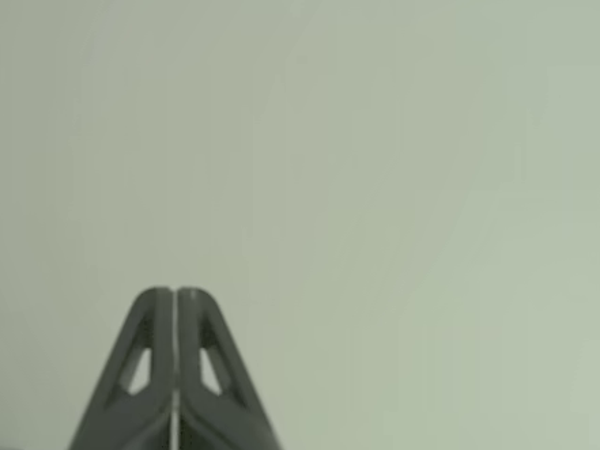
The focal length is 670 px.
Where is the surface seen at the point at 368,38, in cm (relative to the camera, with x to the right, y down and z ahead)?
(5.1, -14.5, 55.3)

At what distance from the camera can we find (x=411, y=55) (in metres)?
0.563

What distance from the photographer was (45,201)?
1.997 ft

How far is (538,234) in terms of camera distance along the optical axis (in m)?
0.659

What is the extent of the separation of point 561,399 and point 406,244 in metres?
0.276

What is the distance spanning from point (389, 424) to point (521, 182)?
12.84 inches

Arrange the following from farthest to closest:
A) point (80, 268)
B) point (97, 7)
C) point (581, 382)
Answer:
point (581, 382) → point (80, 268) → point (97, 7)

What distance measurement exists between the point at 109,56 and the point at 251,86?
0.397 feet

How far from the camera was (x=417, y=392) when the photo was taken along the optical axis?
0.766m

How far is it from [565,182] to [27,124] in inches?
18.54

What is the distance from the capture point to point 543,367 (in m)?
0.751

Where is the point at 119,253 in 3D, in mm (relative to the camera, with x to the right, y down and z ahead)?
(-179, 28, 648)

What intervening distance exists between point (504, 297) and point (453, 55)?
25.4 cm

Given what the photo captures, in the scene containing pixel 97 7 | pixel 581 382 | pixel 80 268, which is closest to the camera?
pixel 97 7

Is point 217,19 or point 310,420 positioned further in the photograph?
point 310,420

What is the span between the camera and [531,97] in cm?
58.8

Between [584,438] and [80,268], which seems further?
[584,438]

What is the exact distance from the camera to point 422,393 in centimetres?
76.8

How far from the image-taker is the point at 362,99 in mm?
580

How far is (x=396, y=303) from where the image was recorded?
0.698 m

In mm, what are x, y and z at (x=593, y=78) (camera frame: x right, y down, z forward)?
(224, -113, 582)

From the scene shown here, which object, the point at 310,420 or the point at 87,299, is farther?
the point at 310,420

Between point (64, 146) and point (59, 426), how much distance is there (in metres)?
0.383
